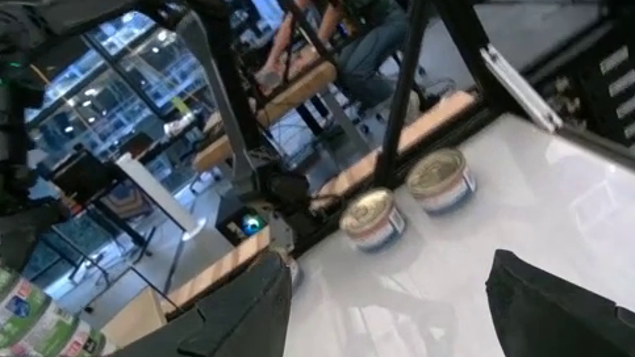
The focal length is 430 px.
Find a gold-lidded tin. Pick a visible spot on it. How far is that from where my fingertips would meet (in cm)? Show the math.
Where the fingertips would meet: pixel (388, 275), depth ≈ 11.0 cm
Gold-lidded tin: pixel (372, 223), depth ≈ 55.4 cm
Ahead = object depth − fingertip depth = 55.4 − 11.0 = 44.4 cm
Right of the fingertips ≈ 2.1 cm
Down from the fingertips ≈ 1.0 cm
Total distance = √(ahead² + right² + down²) = √(44.4² + 2.1² + 1.0²) = 44.5 cm
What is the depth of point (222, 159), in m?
1.919
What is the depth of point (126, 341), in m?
0.452
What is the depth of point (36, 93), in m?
0.473
